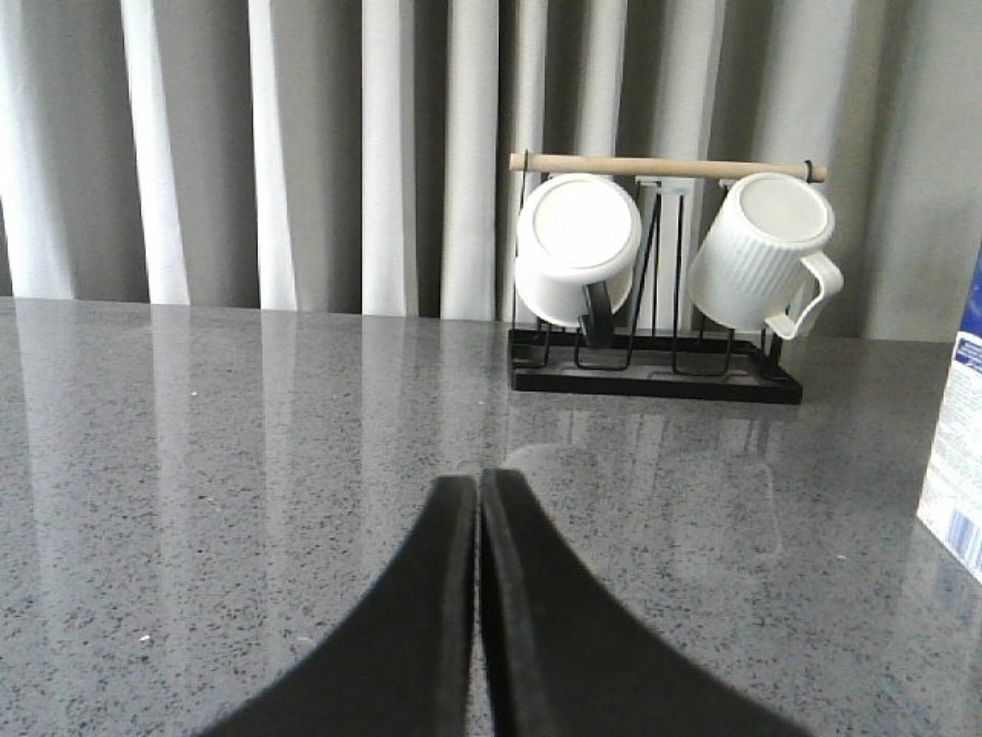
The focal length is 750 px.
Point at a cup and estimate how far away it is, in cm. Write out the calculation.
Location: (772, 229)
Edge pixels: (737, 329), (812, 188)
Apparent size = √((812 - 737)² + (329 - 188)²) = 160 px
True size ≈ 11.4 cm
Depth = focal length · true size / apparent size = 750 · 11.4 / 160 = 53.4 cm
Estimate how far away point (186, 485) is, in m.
0.413
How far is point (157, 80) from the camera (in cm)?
71.6
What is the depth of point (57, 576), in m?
0.332
